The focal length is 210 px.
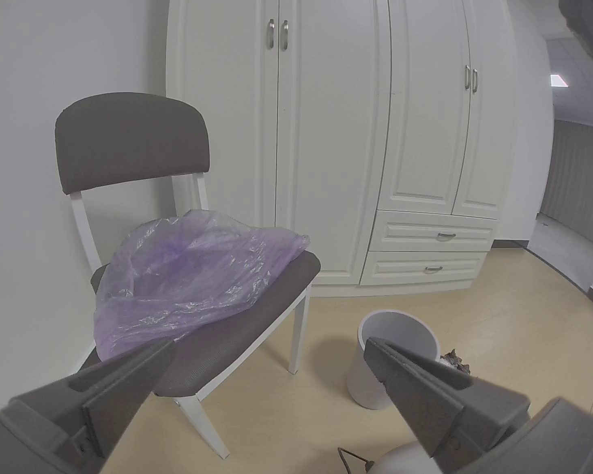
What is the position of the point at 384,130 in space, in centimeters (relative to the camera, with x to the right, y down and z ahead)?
(32.8, -38.3, 69.3)

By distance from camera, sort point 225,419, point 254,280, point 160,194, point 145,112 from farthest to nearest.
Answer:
point 160,194 → point 225,419 → point 145,112 → point 254,280

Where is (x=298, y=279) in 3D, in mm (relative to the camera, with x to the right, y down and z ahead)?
(5, 77, 380)

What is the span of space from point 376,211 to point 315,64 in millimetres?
580

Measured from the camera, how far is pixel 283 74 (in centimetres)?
58.7

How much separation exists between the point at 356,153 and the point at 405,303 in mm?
758

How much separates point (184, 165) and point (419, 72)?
34.63 inches

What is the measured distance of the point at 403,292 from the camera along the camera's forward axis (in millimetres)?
1034

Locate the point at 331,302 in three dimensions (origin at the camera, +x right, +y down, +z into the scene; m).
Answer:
(0.169, 0.308, 0.967)

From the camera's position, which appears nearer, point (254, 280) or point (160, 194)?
point (254, 280)

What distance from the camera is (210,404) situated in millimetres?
476

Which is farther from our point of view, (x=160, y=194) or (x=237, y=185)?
(x=160, y=194)

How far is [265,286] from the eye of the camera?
0.314 metres

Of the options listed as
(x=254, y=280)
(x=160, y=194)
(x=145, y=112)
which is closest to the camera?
(x=254, y=280)

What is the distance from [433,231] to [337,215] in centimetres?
48.0

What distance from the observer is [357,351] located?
0.512m

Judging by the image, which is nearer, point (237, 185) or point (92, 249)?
point (92, 249)

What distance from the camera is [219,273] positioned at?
0.299 m

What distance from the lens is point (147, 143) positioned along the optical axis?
375 mm

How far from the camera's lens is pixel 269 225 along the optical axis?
31.65 inches

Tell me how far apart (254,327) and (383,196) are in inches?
28.42

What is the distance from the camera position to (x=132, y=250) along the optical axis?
0.862 ft

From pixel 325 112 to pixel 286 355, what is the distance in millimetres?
851
